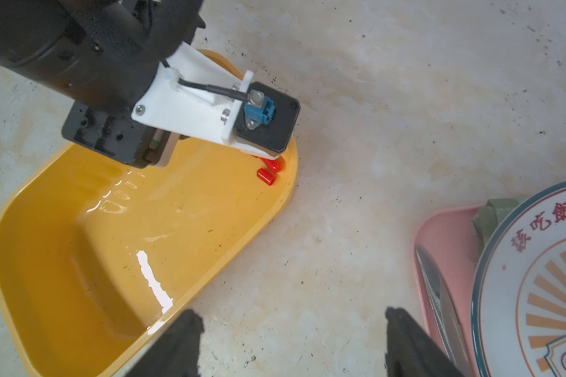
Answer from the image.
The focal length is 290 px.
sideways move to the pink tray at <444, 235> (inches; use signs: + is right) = 5
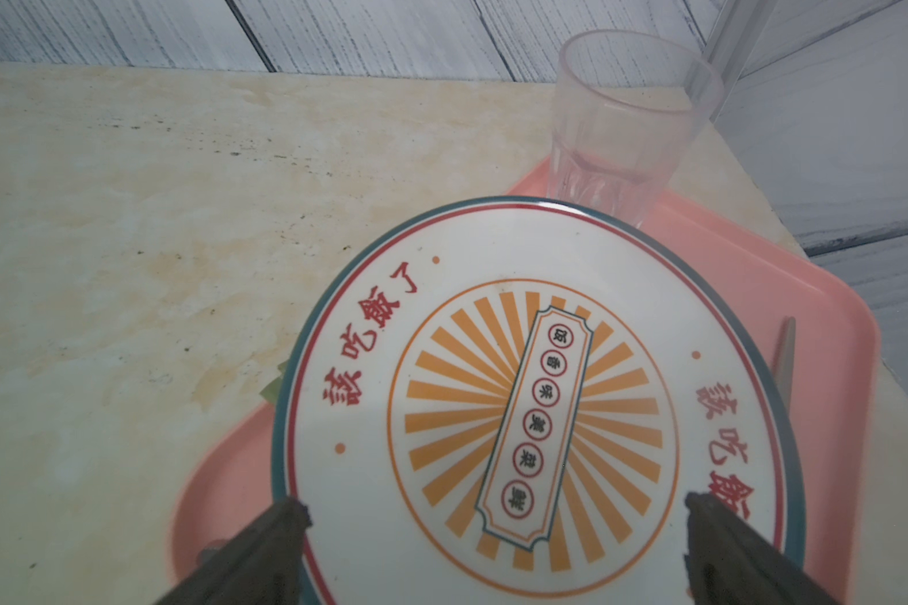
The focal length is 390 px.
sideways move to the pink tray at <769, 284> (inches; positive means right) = 7
